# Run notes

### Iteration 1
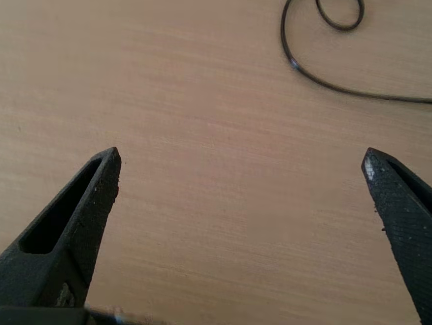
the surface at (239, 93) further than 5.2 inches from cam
Yep.

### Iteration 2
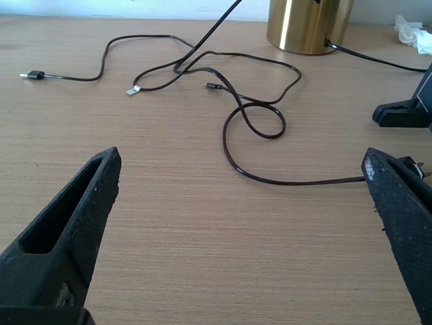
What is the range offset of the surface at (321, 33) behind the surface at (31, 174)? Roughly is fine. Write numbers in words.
Five inches.
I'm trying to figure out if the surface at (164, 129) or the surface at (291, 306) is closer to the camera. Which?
The surface at (291, 306).
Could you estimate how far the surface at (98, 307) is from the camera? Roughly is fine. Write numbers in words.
Nine inches.
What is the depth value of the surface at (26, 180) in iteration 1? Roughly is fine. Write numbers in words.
Nine inches.
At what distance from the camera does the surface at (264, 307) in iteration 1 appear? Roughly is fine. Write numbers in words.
Eight inches.
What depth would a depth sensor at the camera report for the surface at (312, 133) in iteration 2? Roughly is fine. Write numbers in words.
Fourteen inches.
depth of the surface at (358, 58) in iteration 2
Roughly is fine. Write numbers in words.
Eighteen inches.
